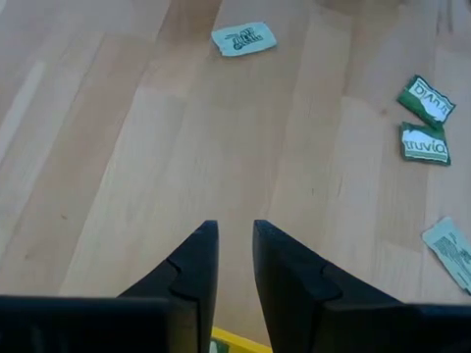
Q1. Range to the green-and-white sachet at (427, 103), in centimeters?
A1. 31.5 centimeters

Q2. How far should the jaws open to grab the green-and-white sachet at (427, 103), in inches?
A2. 2.0 inches

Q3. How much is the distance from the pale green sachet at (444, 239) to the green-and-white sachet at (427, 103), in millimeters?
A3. 135 millimeters

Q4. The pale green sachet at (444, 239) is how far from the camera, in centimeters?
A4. 28.1 centimeters

